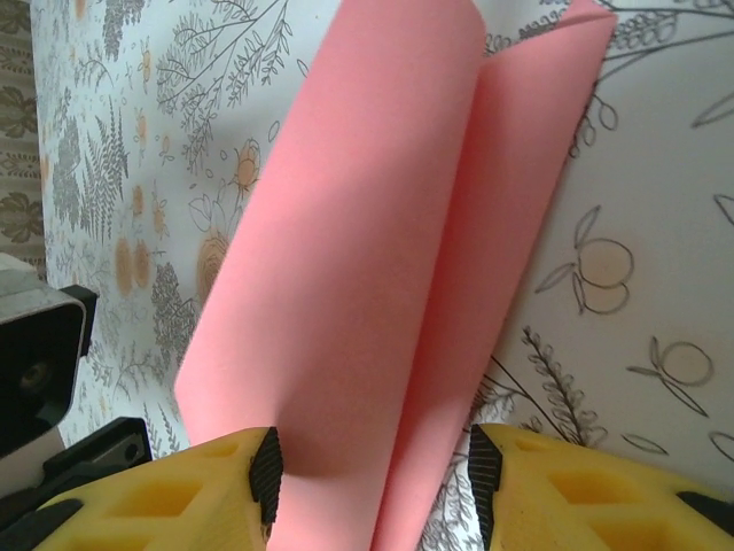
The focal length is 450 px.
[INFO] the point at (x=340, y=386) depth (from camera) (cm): 9.7
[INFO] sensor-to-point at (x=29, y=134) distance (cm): 60.8
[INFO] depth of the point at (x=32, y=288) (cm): 11.5
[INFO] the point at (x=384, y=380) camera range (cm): 9.6
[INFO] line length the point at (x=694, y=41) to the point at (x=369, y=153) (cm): 5.5
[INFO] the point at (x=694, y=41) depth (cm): 6.8
